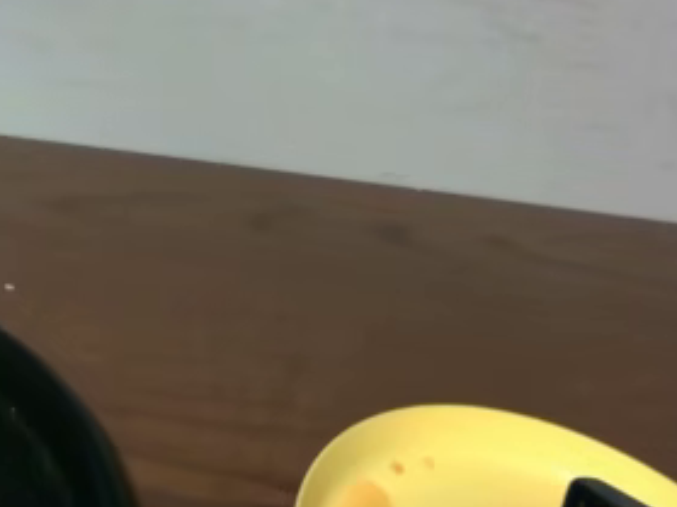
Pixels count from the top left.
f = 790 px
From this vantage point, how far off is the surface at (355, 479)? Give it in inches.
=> ~12.1 inches
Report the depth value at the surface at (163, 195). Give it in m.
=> ~0.499 meters
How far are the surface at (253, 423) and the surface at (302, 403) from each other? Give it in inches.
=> ~1.1 inches
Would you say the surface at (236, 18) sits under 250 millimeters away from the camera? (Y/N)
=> N
